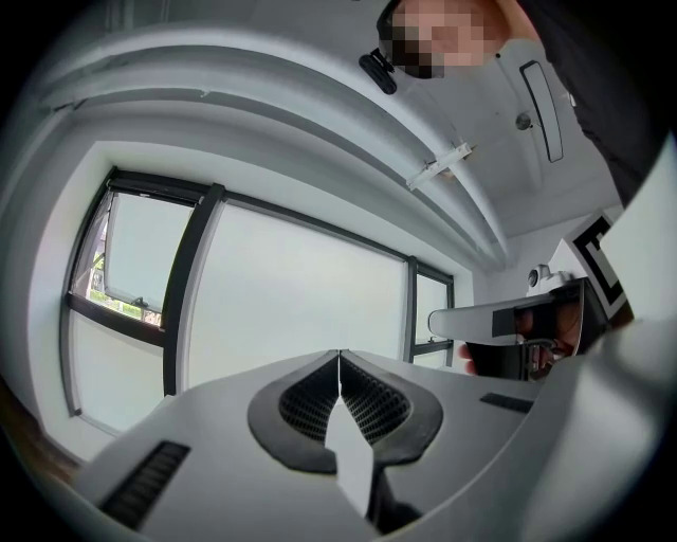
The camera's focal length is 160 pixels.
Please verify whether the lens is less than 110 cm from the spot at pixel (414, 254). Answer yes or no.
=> no
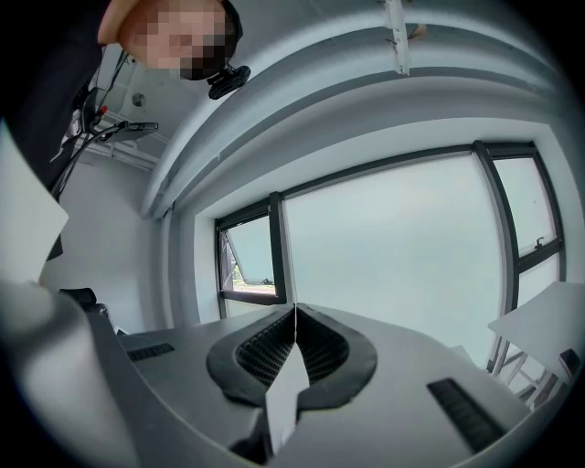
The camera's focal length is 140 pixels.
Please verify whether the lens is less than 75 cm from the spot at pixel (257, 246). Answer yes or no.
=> no
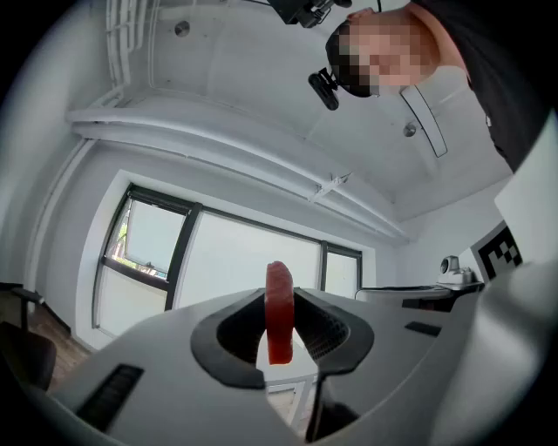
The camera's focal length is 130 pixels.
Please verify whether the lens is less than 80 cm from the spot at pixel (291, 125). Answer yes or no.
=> no
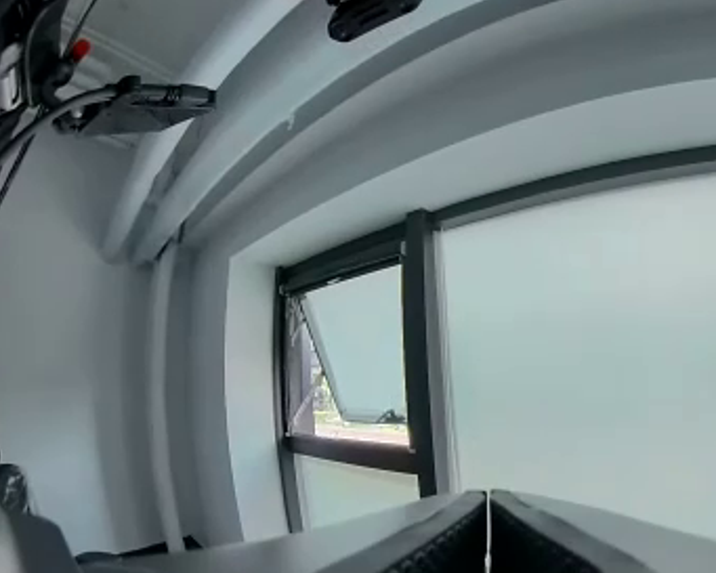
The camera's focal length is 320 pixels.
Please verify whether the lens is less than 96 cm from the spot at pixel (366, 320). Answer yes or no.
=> no
